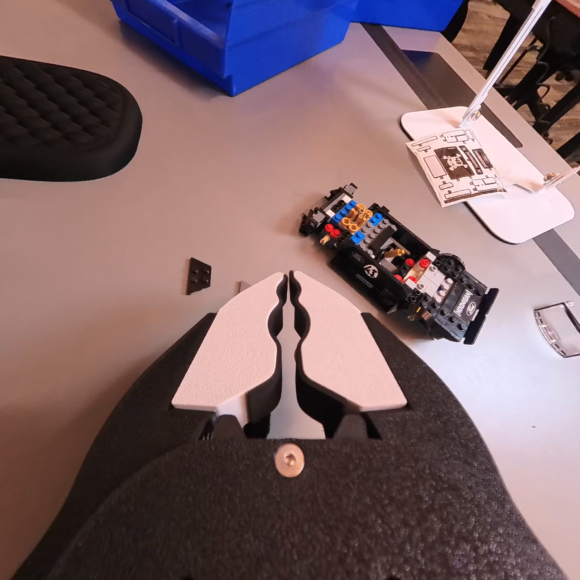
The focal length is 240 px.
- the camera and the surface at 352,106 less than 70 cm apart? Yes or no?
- yes
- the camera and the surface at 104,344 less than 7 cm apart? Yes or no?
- no
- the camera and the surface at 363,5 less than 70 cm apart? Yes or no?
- yes
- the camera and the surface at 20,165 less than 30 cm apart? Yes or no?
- yes
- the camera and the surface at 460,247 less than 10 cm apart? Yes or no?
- no
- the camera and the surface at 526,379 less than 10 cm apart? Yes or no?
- no
